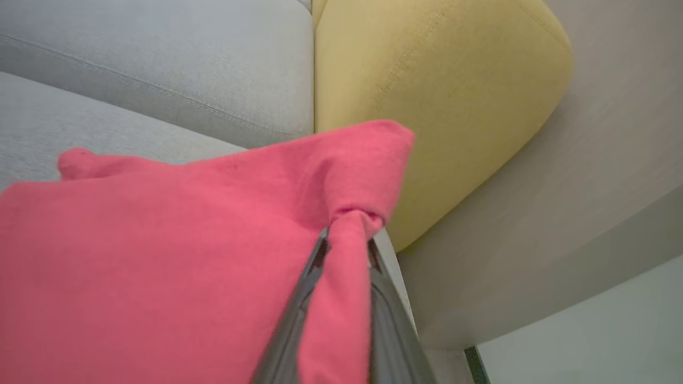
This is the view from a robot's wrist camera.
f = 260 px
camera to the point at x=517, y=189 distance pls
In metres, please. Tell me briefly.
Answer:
The distance from the camera to the point at x=517, y=189 is 0.466 metres.
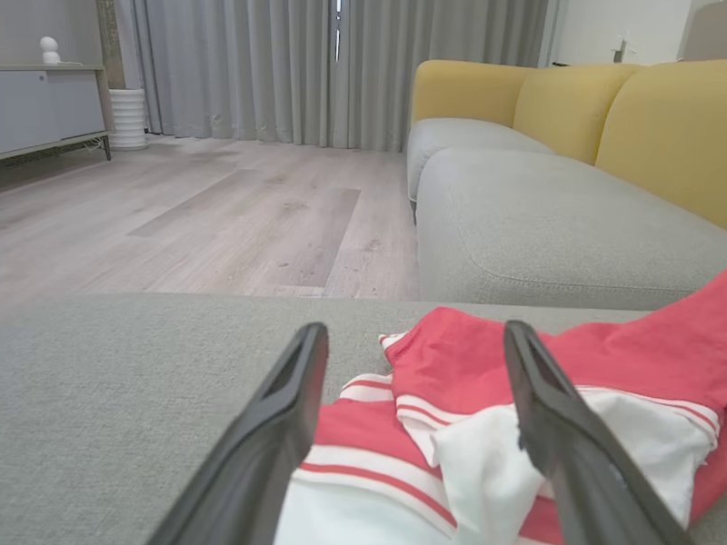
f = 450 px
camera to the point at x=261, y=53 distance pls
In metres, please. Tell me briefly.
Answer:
The distance from the camera to the point at x=261, y=53 is 3.427 metres.
